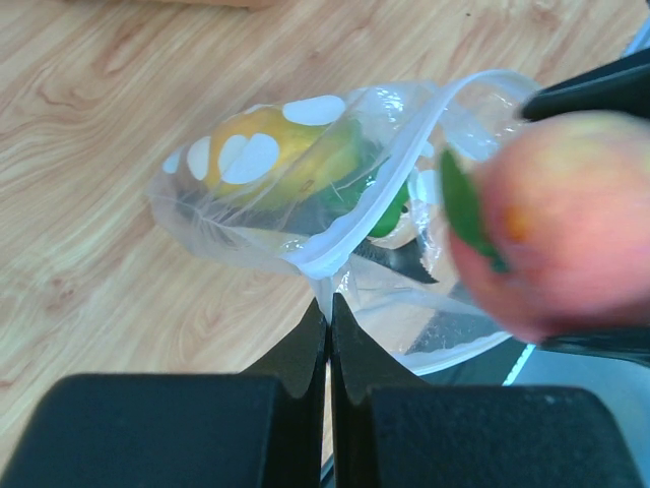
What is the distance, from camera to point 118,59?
29.0cm

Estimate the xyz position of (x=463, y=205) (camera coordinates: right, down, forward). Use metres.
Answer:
(0.041, -0.013, 0.124)

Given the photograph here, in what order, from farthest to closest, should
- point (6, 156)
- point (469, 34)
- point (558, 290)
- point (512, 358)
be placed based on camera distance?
1. point (512, 358)
2. point (469, 34)
3. point (6, 156)
4. point (558, 290)

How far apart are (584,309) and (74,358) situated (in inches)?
12.80

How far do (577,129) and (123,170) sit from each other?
0.294 meters

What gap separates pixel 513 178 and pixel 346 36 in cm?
30.5

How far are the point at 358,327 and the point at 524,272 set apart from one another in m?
0.048

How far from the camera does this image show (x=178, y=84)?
0.306 m

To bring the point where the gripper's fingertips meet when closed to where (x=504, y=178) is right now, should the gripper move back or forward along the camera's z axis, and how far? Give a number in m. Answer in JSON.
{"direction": "back", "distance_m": 0.040}

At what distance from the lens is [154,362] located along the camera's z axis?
1.023 ft

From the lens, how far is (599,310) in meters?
0.101

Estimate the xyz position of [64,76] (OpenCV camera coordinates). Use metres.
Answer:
(-0.190, -0.121, 0.278)

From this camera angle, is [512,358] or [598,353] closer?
[598,353]

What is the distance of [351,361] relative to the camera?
3.28 inches

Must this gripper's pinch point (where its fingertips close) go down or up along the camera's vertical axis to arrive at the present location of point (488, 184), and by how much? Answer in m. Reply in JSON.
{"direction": "up", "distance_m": 0.038}

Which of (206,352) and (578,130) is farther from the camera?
(206,352)

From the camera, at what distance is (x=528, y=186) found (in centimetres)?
10.3

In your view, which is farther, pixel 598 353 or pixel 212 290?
pixel 212 290

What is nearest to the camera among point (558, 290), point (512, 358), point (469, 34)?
point (558, 290)

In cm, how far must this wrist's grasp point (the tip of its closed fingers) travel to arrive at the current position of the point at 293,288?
20.6

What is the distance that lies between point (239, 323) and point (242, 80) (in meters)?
0.202

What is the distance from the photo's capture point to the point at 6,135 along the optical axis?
26.8cm

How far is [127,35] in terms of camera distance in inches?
11.46

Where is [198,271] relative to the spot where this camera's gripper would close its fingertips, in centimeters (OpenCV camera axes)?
(-10.7, 0.0, 17.1)

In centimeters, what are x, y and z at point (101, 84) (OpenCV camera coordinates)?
(-16.9, -11.9, 28.7)

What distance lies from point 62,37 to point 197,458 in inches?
13.65

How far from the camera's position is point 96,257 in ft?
0.960
